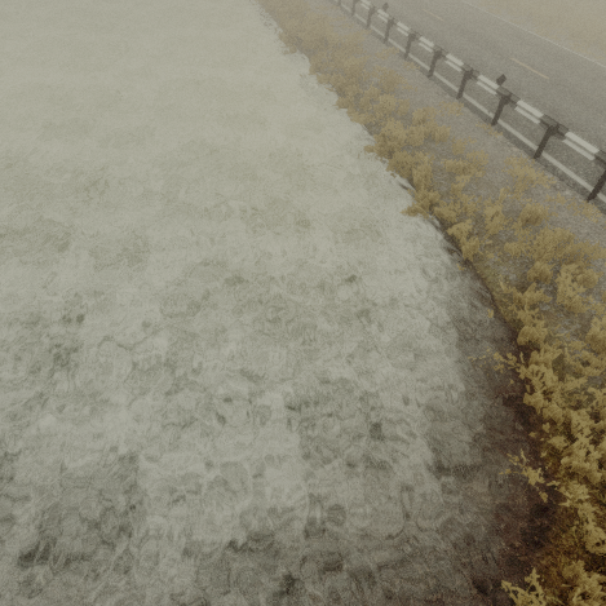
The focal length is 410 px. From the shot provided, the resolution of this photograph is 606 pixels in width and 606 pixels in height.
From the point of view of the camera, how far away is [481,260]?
8514mm

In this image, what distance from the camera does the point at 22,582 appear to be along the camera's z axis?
14.8 ft

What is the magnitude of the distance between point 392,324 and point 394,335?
0.79 ft

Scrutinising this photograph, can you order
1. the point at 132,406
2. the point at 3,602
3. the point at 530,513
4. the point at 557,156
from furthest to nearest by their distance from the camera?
the point at 557,156 → the point at 132,406 → the point at 530,513 → the point at 3,602

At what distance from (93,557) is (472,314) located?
6839 millimetres

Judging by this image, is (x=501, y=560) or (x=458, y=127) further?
(x=458, y=127)

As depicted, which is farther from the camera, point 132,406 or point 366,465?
point 132,406

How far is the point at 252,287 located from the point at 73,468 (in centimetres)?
421

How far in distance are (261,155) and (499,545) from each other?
34.6ft

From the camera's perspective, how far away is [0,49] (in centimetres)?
1694

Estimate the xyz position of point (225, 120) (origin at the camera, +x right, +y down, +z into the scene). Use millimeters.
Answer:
(-2509, -5857, 13350)

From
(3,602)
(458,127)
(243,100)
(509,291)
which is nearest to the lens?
(3,602)

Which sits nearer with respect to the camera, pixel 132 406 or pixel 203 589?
pixel 203 589

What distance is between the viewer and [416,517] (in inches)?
205

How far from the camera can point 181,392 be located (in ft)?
20.9

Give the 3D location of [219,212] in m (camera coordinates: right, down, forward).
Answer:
(-2.01, -2.15, 9.83)

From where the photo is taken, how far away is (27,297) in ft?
24.8

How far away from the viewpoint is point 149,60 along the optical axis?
16.8m

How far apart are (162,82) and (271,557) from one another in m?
16.0

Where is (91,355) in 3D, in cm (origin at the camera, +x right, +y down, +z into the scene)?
(-350, 88, 673)

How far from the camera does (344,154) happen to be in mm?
12045

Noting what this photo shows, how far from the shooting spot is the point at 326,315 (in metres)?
7.63

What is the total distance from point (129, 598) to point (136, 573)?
246 millimetres
